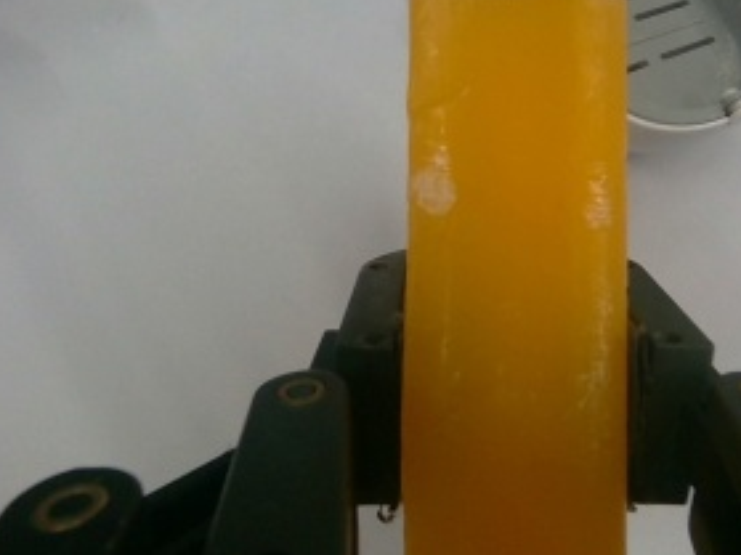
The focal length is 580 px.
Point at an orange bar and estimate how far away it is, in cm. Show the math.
Pixel: (513, 386)
Opposite edges: (407, 276), (625, 276)
Apparent span = 625 - 407 = 218 px
Real span ≈ 3.0 cm
Depth = focal length * real span / apparent span = 580 * 3.0 / 218 = 8.0 cm
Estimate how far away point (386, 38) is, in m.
0.225
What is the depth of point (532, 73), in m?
0.078
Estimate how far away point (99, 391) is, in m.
0.203
